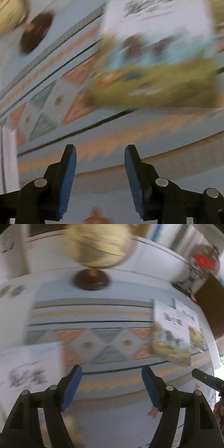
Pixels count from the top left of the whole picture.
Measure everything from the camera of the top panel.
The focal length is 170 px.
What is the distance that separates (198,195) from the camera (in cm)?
7.2

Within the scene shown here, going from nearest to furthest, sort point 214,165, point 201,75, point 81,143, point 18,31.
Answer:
point 214,165
point 201,75
point 81,143
point 18,31

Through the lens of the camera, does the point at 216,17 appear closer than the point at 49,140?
Yes

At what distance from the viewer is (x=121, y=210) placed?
174mm

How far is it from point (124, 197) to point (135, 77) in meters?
0.141

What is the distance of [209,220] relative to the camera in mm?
53

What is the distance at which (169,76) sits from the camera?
0.584 ft

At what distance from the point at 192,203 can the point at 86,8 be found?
36.4cm

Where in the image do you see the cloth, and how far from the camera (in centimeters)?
[180, 159], 15.7 centimeters

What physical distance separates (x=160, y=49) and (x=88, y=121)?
0.131 m

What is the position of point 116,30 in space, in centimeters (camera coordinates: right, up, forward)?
(0.9, 12.3, 23.8)

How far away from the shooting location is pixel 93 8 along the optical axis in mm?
292

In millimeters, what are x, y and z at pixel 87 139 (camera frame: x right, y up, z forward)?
(-32, -36, 224)

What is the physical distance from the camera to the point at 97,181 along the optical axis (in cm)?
20.0

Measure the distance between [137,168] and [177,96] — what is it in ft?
0.347

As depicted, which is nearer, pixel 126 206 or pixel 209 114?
pixel 209 114

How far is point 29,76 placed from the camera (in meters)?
0.360

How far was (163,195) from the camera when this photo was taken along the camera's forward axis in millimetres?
70
